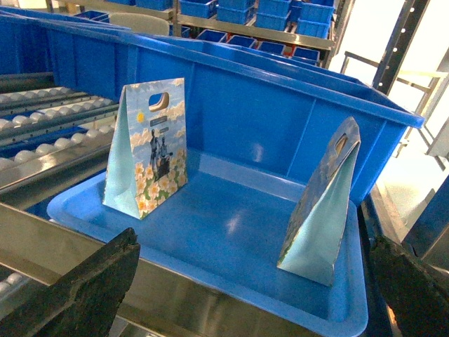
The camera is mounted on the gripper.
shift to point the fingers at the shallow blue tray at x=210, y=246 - left: 1.3 in, then down: 6.3 in
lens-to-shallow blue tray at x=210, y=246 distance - 12.7 in
